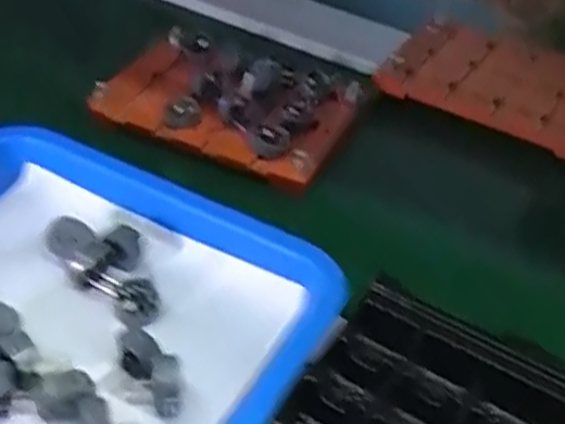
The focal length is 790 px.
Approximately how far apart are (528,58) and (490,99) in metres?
0.09

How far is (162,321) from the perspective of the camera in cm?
45.2

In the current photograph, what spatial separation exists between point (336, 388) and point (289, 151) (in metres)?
0.21

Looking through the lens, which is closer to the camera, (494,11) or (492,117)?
(492,117)

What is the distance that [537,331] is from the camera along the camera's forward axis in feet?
4.30

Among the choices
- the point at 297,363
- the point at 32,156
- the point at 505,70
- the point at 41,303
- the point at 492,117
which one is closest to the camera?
the point at 297,363

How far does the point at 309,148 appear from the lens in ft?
2.02

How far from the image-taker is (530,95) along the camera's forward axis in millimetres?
709

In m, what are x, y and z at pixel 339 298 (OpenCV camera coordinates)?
(0.032, 0.048, 0.446)

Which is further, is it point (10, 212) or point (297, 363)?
point (10, 212)

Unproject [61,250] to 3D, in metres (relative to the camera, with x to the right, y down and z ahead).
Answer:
(-0.134, 0.023, 0.478)

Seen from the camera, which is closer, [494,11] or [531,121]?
[531,121]

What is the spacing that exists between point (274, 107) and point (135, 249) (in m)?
0.24

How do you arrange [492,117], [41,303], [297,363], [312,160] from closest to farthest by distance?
[297,363]
[41,303]
[312,160]
[492,117]

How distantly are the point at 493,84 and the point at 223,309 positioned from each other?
0.37 m

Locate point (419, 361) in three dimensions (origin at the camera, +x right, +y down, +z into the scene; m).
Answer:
(0.074, 0.081, 0.432)

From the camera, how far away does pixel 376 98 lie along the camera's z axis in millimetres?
677

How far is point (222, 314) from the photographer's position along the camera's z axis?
1.515ft

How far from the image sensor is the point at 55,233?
1.564 feet

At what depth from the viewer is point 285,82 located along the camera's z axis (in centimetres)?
68.4

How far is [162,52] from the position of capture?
71.1 centimetres

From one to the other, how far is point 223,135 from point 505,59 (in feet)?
0.98

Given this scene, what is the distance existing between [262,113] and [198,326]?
0.832 ft
